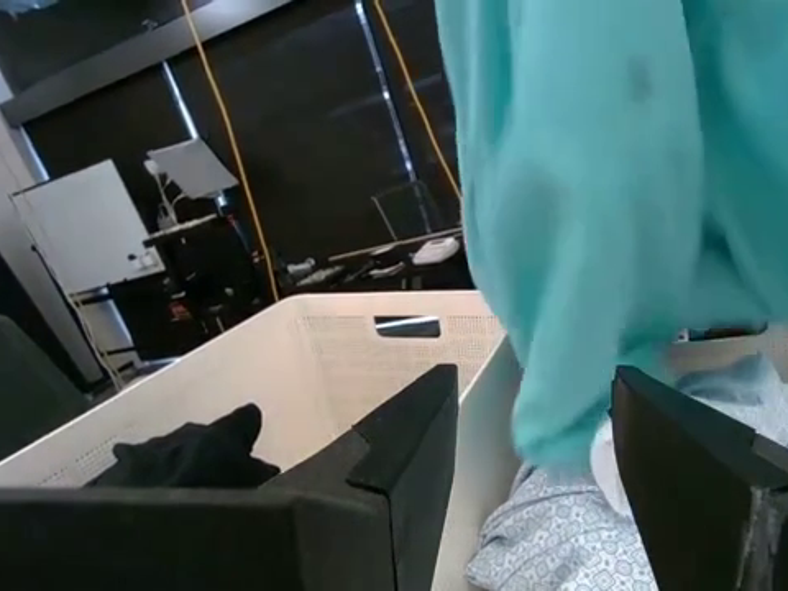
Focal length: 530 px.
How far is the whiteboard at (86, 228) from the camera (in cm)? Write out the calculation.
True span ~ 72.3 cm
Endpoints: (62, 177), (111, 281)
Span in the image = sqrt((111 - 62)**2 + (281 - 177)**2) = 115 px
Depth = focal length * true span / span in the image = 530 * 72.3 / 115 = 333.2 cm
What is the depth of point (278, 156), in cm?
341.5
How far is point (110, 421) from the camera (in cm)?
41.5
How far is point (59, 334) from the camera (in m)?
3.747
